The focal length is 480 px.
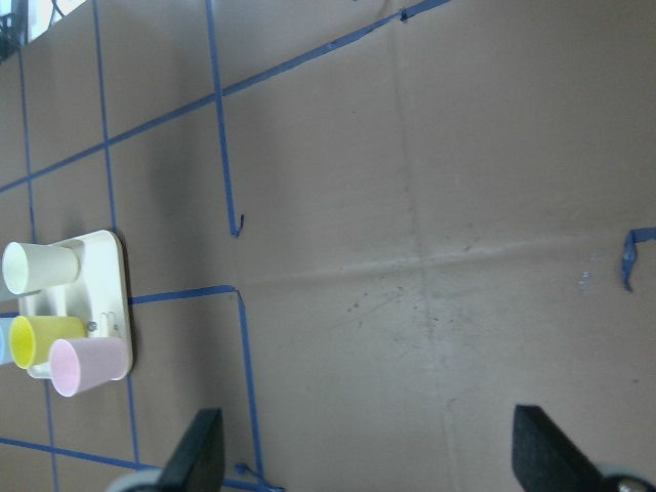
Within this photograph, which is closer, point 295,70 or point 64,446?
point 295,70

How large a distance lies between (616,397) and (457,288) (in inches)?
5.84

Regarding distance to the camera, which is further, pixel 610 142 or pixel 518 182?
pixel 518 182

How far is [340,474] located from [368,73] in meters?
0.418

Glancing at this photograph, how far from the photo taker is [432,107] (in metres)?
0.446

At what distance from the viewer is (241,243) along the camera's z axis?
57.8 cm

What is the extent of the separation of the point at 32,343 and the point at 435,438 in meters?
0.623

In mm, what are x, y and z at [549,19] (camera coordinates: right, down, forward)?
(181, -187, 392)

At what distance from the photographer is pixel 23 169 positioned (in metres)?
0.859

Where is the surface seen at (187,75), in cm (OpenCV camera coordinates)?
(-18.7, -22.4, 62.4)

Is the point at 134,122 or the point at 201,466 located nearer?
the point at 201,466

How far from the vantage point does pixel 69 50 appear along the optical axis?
77.4cm

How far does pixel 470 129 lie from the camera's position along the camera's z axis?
0.428 m

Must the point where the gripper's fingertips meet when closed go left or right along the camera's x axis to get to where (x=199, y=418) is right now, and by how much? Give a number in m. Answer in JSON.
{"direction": "left", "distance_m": 0.050}

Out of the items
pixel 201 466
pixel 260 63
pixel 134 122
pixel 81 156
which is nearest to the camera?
pixel 201 466

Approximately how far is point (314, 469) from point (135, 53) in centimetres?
60.4

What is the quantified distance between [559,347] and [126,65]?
66.9 cm

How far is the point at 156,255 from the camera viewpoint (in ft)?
2.178

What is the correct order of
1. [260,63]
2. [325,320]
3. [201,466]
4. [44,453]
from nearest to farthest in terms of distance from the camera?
1. [201,466]
2. [325,320]
3. [260,63]
4. [44,453]

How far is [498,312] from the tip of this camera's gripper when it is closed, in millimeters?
290

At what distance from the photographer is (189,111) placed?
62.4 cm

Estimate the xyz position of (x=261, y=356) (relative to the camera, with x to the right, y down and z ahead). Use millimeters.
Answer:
(-80, 130, 562)

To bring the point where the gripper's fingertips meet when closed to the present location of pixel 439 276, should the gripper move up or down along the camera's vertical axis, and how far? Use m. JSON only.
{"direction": "up", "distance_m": 0.029}

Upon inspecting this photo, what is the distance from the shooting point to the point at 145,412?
685 millimetres

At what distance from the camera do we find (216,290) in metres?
0.601

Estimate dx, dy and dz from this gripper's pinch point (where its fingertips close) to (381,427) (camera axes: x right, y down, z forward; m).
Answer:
(0.040, 0.125, 0.319)

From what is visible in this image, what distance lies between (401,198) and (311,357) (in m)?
0.201
